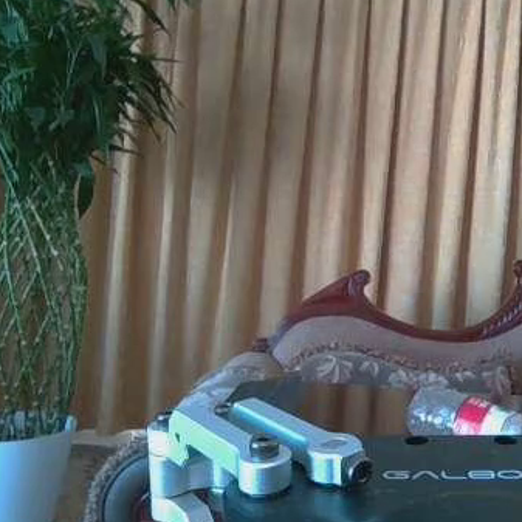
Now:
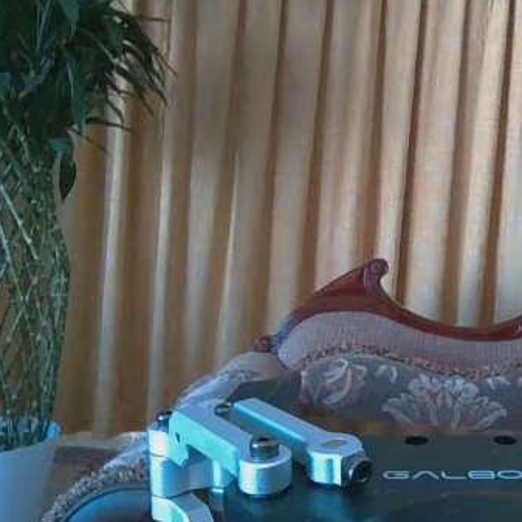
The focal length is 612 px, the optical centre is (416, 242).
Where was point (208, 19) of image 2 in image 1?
[208, 54]
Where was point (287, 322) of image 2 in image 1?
[280, 326]
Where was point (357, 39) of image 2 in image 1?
[342, 73]
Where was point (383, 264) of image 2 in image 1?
[366, 274]
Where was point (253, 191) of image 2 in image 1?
[247, 209]
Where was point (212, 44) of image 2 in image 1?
[212, 76]
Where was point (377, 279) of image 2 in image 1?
[360, 288]
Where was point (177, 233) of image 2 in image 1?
[178, 246]
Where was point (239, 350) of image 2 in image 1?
[237, 351]
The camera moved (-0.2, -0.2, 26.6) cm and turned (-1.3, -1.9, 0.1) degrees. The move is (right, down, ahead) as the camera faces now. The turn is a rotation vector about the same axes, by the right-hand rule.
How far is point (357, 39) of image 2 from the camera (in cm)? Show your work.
Same point in image 1: (342, 73)
Lens distortion: small
With the camera's turn undone = (342, 73) rotated by (1.3, 1.9, -0.1) degrees = (362, 59)
Shift in y = 59 - 39 = 20 px
Pixels from centre = 59 - 242 = -183 px
Depth = (focal length * move down - pixels from centre * move ahead) / shift = (612 * (-0.2) - (-183) * 26.6) / 20 = (-122.4 - (-4867.8)) / 20 = 4745.4 / 20 = 237.3 cm
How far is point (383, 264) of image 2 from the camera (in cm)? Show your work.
Same point in image 1: (366, 274)
Lens distortion: small
With the camera's turn undone = (366, 274) rotated by (1.3, 1.9, -0.1) degrees = (386, 260)
Shift in y = 260 - 264 = -4 px, too small to triangulate
Depth ≈ 185.1 cm
